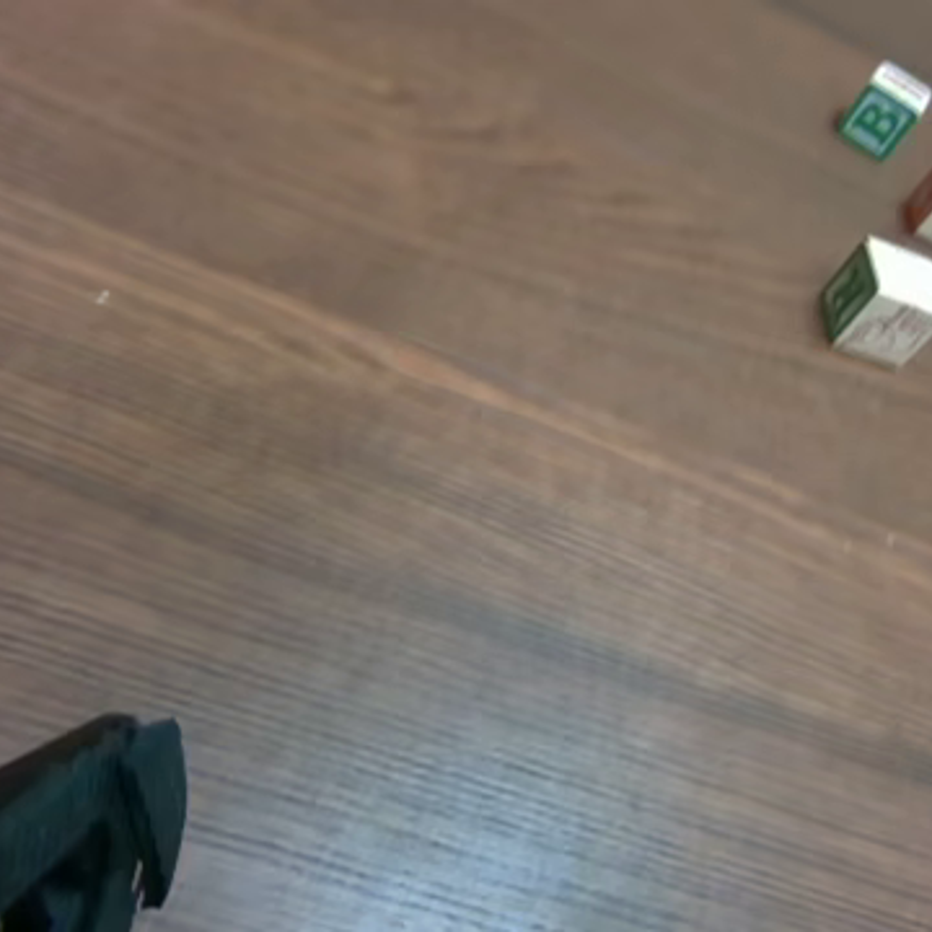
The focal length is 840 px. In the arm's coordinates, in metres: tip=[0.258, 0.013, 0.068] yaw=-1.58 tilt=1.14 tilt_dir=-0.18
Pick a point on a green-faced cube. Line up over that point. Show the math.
Green-faced cube: at (884, 115)
Spot straight below the gripper: (403, 897)
Gap right in the picture: about 0.188 m
Gap up in the picture: about 0.357 m
Picture right, in the arm's axes = (cos(yaw), sin(yaw)) = (cos(-1.58), sin(-1.58)) = (-0.009, -1.000)
Picture up, in the arm's axes = (-sin(yaw), cos(yaw)) = (1.000, -0.009)
Move = gap right * picture right + gap up * picture up = 0.188 * (-0.009, -1.000) + 0.357 * (1.000, -0.009) = (0.355, -0.191) m
New position = tip + move = (0.258, 0.013) + (0.355, -0.191) = (0.613, -0.178) m
Length of the move = sqrt(0.355^2 + (-0.191)^2) = 0.403 m
Lined up to begin with (within 0.02 m)? 0.403 >= 0.02, so no
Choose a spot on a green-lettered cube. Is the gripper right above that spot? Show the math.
Green-lettered cube: at (884, 299)
Spot straight below the gripper: (403, 897)
Gap right in the picture: about 0.138 m
Gap up in the picture: about 0.195 m
Picture right, in the arm's axes = (cos(yaw), sin(yaw)) = (cos(-1.58), sin(-1.58)) = (-0.009, -1.000)
Picture up, in the arm's axes = (-sin(yaw), cos(yaw)) = (1.000, -0.009)
Move = gap right * picture right + gap up * picture up = 0.138 * (-0.009, -1.000) + 0.195 * (1.000, -0.009) = (0.194, -0.140) m
New position = tip + move = (0.258, 0.013) + (0.194, -0.140) = (0.452, -0.127) m
Length of the move = sqrt(0.194^2 + (-0.140)^2) = 0.239 m
Lined up (within 0.02 m)? 0.239 >= 0.02, so no
